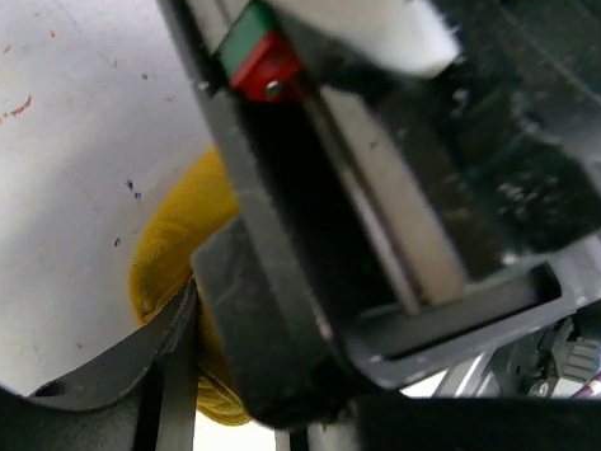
Euclidean distance, fingertips → the partly mustard-yellow sock? In cm, please.
Answer:
3.0 cm.
